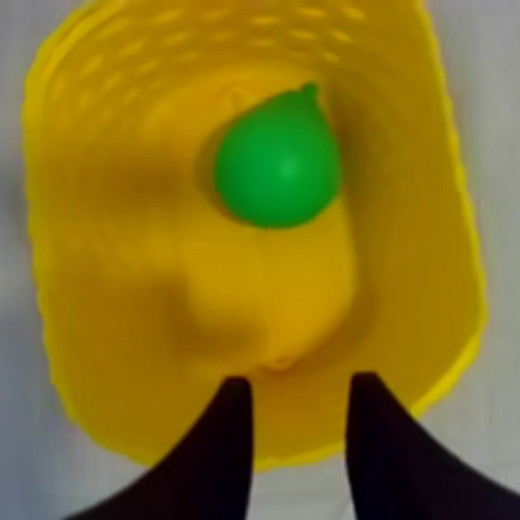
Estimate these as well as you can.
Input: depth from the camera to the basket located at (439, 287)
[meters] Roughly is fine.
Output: 0.26
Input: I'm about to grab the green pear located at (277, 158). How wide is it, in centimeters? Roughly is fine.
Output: 7
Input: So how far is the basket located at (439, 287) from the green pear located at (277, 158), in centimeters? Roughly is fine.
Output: 10
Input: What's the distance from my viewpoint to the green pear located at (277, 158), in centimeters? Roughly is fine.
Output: 28
